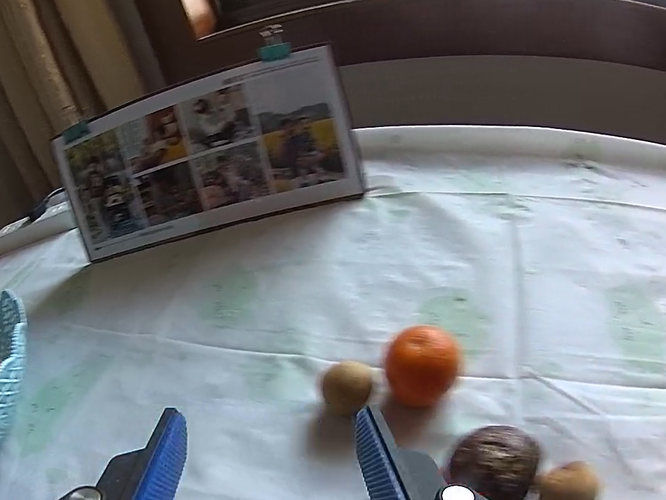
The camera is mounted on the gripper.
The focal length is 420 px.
Q: From the camera, how far is the orange at pixel (424, 356)? Answer in a sentence.
A: The orange at pixel (424, 356) lies at roughly 7.0 in from the camera.
Q: Before I pick it up, is the orange at pixel (424, 356) wider than 4 in?
A: no
